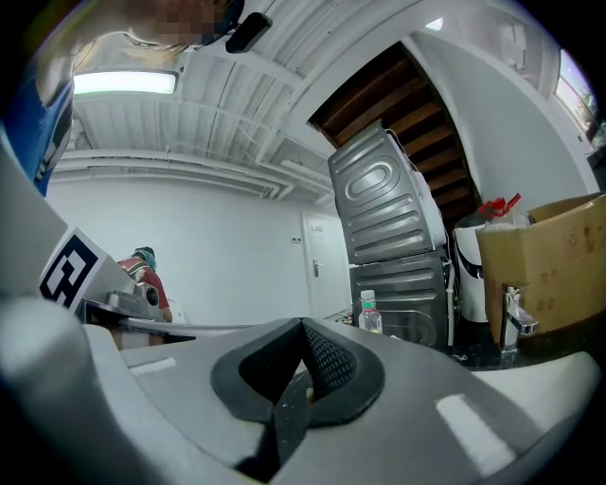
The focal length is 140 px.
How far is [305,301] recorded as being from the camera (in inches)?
89.64

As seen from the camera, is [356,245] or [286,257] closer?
[356,245]

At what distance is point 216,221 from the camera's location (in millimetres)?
1775

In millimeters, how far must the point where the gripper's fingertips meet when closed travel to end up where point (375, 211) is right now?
776

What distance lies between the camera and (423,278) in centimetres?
52.0

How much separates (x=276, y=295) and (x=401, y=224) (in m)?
1.865

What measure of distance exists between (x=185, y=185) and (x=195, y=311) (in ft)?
5.525

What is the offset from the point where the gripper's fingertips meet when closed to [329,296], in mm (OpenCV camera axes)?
(518, 938, 2503)

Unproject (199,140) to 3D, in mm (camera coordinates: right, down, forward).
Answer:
(-1328, -1336, 1350)

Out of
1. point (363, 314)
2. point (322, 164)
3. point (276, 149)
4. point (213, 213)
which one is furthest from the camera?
point (322, 164)

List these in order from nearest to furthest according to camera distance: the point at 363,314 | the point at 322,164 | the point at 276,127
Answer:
1. the point at 363,314
2. the point at 276,127
3. the point at 322,164

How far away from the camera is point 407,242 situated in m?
0.590

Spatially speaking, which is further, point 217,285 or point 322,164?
point 322,164

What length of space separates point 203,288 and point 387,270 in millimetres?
1890

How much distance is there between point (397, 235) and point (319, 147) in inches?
60.75

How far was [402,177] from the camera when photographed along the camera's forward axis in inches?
23.70

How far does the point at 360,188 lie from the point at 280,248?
5.483 feet

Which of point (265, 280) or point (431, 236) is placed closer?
point (431, 236)

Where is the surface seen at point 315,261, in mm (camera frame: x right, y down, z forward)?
(234, 315, 2621)

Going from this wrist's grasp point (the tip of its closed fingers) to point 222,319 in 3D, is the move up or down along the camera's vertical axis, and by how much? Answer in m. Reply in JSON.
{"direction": "down", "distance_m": 0.879}

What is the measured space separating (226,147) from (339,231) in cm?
269.1

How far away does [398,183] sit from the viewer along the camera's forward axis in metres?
0.623

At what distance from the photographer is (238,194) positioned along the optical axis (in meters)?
2.044

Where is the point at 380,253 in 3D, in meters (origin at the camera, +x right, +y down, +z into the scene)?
(0.405, 0.044, 0.699)

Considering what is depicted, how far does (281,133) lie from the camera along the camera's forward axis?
1.333 meters

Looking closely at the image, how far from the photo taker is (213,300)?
1.531 metres

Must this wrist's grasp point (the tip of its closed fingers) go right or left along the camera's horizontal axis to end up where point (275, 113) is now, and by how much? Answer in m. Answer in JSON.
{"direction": "left", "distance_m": 0.313}
